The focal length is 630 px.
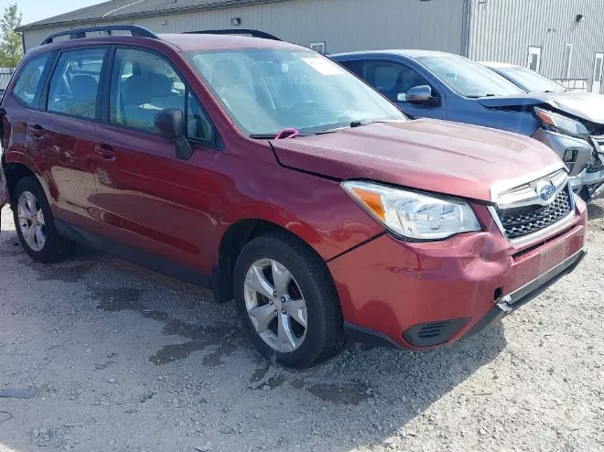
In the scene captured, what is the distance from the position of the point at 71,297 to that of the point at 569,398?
3.47 m

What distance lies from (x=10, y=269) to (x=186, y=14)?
21139 millimetres

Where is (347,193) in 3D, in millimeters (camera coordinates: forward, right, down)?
(3010, 217, -156)

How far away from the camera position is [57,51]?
16.5 ft

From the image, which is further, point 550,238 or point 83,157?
point 83,157

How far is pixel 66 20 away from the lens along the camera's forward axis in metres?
31.4

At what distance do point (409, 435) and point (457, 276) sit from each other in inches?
30.8

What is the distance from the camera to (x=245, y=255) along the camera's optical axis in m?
3.46

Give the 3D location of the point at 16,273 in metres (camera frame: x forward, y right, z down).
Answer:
(5.31, -2.45, 0.40)

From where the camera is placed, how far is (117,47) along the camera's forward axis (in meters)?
4.37

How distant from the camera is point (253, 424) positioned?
120 inches

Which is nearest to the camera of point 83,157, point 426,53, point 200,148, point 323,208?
point 323,208

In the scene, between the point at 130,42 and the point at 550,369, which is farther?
the point at 130,42

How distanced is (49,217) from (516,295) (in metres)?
3.82

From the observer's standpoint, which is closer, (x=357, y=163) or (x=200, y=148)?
(x=357, y=163)

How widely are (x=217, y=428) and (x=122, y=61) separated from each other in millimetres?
2627

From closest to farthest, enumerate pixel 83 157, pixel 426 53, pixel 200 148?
1. pixel 200 148
2. pixel 83 157
3. pixel 426 53

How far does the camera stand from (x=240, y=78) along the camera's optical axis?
13.0 ft

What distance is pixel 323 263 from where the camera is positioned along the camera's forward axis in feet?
10.4

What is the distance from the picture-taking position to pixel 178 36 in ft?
14.2

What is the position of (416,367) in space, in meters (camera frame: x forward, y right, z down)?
(3.57, 0.65, 0.80)

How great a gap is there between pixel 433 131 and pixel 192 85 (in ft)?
4.96

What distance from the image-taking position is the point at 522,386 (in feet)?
10.9
